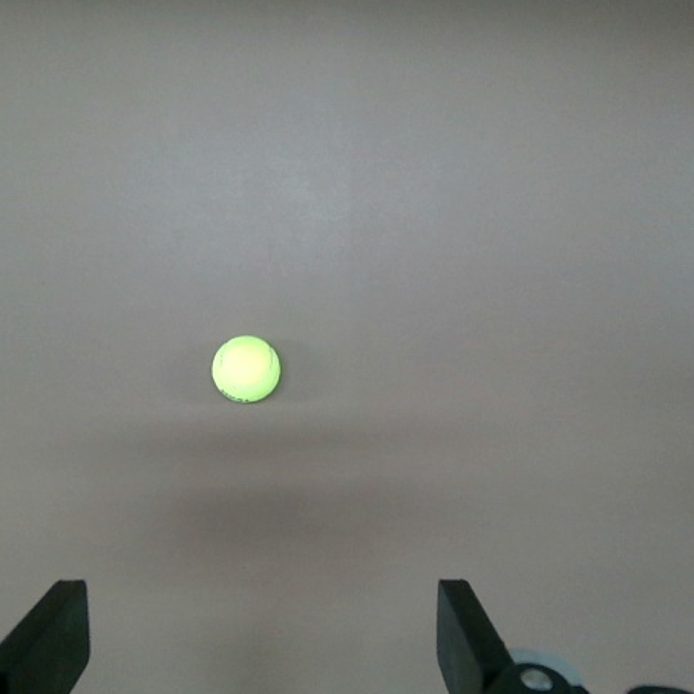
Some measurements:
Does the yellow-green tennis ball surpass 4 inches in width?
Answer: No.
The yellow-green tennis ball is how far from the camera?
Answer: Around 22.6 inches.
